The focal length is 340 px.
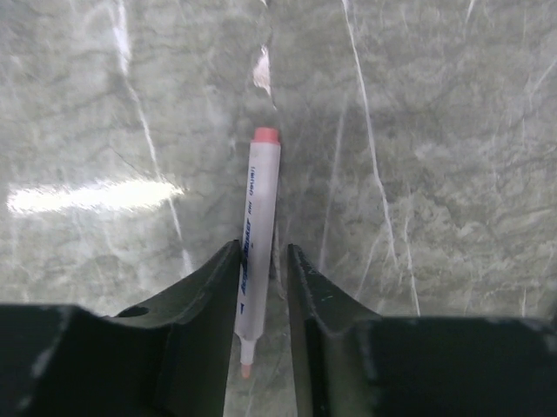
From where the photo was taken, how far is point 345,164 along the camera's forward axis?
161mm

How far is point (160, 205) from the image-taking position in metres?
0.147

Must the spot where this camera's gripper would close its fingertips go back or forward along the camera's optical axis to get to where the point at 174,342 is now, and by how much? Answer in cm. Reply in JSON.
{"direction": "back", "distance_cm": 9.9}

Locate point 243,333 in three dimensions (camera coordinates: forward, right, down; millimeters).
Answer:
(154, -15, 56)

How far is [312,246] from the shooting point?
162 mm

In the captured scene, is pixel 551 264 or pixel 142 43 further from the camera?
pixel 551 264

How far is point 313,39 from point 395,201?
86 millimetres

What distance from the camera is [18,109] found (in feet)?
0.439

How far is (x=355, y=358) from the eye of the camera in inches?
1.33

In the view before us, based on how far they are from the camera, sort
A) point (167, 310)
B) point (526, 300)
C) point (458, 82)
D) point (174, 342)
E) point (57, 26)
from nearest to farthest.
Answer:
point (174, 342) < point (167, 310) < point (57, 26) < point (458, 82) < point (526, 300)

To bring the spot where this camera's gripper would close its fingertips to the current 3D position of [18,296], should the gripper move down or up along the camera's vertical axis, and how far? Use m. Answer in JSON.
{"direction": "down", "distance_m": 0.018}

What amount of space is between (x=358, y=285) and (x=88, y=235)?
0.125 meters

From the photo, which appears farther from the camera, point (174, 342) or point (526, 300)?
point (526, 300)

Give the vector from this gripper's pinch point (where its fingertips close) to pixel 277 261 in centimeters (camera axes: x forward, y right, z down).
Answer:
(1.0, 0.6, 0.6)

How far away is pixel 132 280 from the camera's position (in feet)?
0.485

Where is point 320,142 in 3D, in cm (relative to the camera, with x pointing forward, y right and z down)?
(15.8, 2.0, -3.1)

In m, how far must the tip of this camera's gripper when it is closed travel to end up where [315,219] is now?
0.030

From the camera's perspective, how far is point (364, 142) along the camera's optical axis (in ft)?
0.532

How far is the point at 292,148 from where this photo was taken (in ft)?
0.511

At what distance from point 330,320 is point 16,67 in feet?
0.497

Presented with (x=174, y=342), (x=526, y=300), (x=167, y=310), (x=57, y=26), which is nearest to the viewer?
(x=174, y=342)

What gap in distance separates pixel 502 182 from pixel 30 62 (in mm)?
226

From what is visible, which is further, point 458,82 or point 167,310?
point 458,82

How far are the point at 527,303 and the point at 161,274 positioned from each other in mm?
197

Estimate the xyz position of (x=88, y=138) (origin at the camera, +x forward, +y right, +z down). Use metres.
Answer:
(0.139, -0.078, -0.030)

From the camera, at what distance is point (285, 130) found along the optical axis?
0.507 ft

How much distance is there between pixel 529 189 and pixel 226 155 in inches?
6.40
